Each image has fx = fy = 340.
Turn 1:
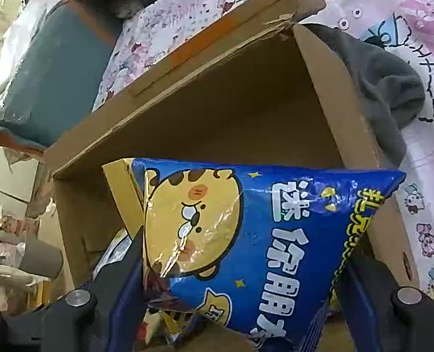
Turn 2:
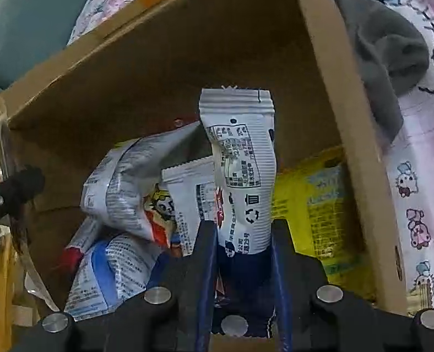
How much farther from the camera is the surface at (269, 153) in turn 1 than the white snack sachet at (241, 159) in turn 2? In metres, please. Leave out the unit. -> 0.181
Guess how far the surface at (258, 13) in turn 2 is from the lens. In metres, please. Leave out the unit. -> 0.170
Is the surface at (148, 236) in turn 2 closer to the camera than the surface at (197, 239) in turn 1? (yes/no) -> No
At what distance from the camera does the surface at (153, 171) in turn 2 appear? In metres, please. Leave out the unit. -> 0.232
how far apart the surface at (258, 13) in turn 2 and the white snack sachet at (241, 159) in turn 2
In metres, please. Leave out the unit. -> 0.107
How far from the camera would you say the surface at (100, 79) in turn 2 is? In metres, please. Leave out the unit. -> 0.220
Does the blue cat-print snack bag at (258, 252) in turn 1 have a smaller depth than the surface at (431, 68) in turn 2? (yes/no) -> Yes
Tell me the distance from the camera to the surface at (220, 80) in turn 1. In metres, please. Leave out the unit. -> 0.215
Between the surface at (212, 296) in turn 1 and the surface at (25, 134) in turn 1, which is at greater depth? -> surface at (25, 134) in turn 1
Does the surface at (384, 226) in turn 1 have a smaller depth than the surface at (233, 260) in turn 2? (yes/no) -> No
